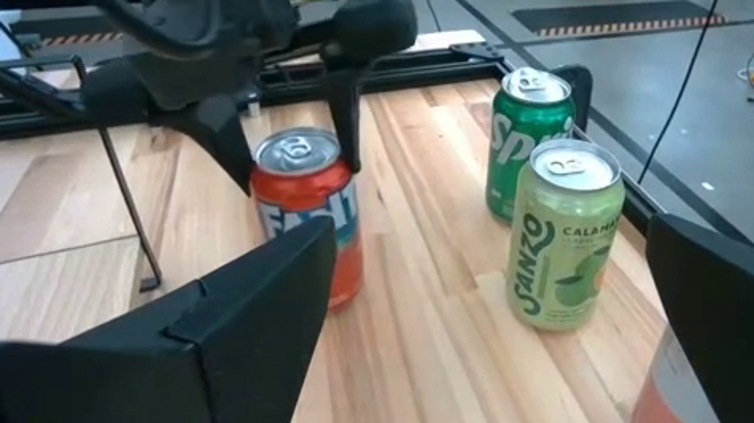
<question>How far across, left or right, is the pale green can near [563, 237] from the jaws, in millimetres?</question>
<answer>Approximately 56 mm to the right.</answer>
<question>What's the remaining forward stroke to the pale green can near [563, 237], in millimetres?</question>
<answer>Roughly 170 mm.</answer>
